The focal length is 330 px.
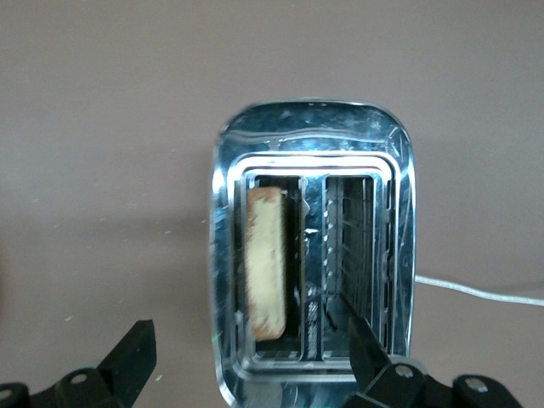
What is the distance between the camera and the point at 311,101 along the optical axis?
235mm

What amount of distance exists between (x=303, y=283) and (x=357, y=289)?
7.7 cm

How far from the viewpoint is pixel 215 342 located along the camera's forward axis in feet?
0.814

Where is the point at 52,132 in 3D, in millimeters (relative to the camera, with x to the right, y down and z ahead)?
(-281, -93, 413)

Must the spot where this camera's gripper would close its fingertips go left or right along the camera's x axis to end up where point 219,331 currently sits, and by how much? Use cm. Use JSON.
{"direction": "left", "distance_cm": 3.0}

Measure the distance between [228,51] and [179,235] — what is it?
239 millimetres

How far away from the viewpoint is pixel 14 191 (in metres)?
0.418

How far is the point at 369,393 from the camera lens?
0.303 ft

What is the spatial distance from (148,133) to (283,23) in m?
0.218

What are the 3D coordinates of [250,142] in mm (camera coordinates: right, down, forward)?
(-17, -45, 236)

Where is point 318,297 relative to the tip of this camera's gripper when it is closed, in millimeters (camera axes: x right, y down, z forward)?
(44, 9, 80)

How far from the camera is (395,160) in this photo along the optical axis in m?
0.235

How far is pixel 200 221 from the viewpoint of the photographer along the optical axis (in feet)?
1.381

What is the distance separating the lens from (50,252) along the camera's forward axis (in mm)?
422

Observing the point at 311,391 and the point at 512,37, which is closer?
the point at 311,391

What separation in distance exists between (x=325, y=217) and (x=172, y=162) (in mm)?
247

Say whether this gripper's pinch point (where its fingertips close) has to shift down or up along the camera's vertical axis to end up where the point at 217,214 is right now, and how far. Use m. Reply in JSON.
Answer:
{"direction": "up", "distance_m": 0.053}

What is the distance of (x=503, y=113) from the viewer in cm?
41.2

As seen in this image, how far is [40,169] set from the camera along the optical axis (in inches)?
16.38

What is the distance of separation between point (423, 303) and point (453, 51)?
1.060ft

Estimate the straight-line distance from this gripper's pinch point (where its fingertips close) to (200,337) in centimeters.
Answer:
30.1

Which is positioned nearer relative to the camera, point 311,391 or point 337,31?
point 311,391

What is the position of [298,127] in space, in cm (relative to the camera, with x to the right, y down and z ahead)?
(1.8, -5.5, 23.3)

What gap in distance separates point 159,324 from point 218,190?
27.3cm
